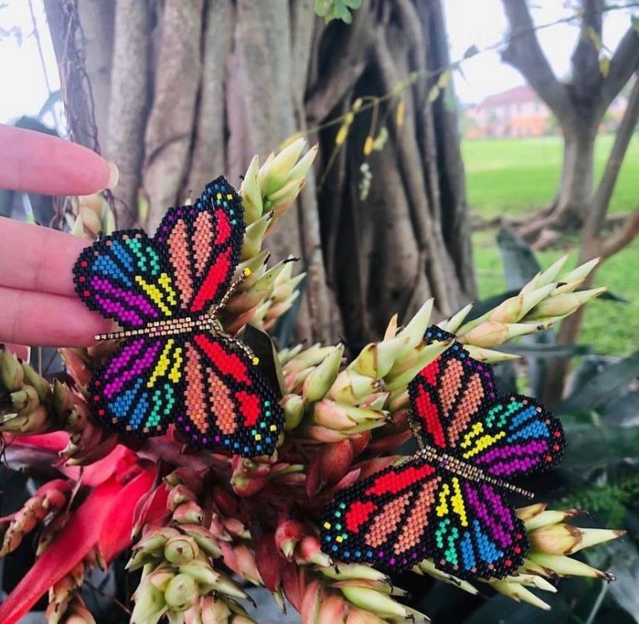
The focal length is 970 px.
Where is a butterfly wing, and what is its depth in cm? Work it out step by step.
Location: (423, 523)
Opposite edges: (324, 512), (525, 535)
Apparent size = √((525 - 324)² + (535 - 512)²) = 202 px
True size ≈ 4.9 cm
Depth = focal length · true size / apparent size = 970 · 4.9 / 202 = 23.5 cm
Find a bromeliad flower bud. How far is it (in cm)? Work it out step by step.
Location: (568, 538)
Opposite edges: (530, 541), (624, 534)
Apparent size = √((624 - 530)² + (541 - 534)²) = 94 px
True size ≈ 2.3 cm
Depth = focal length · true size / apparent size = 970 · 2.3 / 94 = 23.7 cm
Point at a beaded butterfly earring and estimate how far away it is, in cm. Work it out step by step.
Location: (178, 329)
Opposite edges: (168, 210), (203, 447)
Apparent size = √((203 - 168)² + (447 - 210)²) = 240 px
True size ≈ 6.1 cm
Depth = focal length · true size / apparent size = 970 · 6.1 / 240 = 24.7 cm
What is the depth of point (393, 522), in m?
0.235
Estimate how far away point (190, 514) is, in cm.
23.5
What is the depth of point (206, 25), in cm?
34.2
